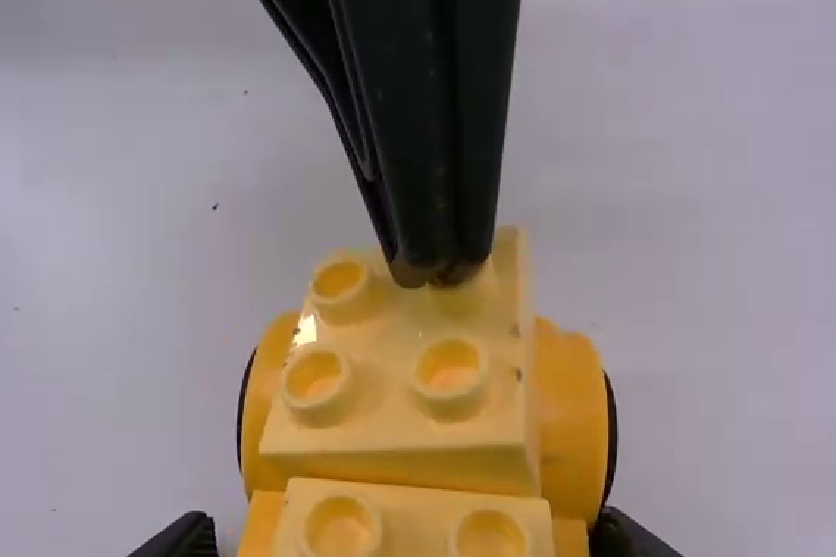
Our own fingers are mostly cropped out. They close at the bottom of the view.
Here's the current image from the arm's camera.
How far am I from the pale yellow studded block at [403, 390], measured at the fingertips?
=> 34 millimeters.
